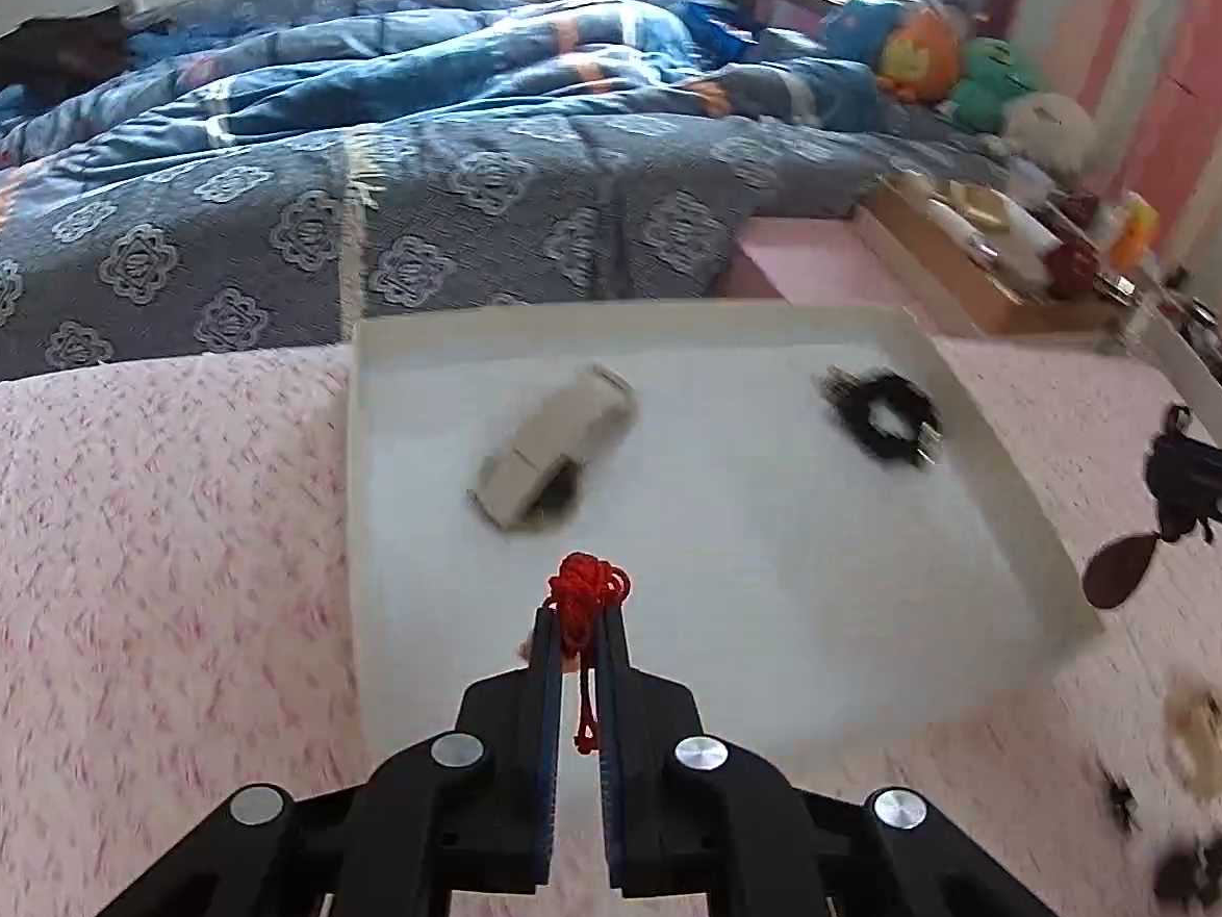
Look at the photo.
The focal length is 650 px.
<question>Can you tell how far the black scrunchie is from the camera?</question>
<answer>About 33.8 centimetres.</answer>
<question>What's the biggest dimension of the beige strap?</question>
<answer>About 8.1 centimetres.</answer>
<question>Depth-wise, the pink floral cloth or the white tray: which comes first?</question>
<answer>The pink floral cloth.</answer>
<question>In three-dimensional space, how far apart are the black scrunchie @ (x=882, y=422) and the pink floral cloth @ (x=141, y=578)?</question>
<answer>About 38.7 centimetres.</answer>
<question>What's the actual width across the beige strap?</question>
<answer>About 2.6 centimetres.</answer>
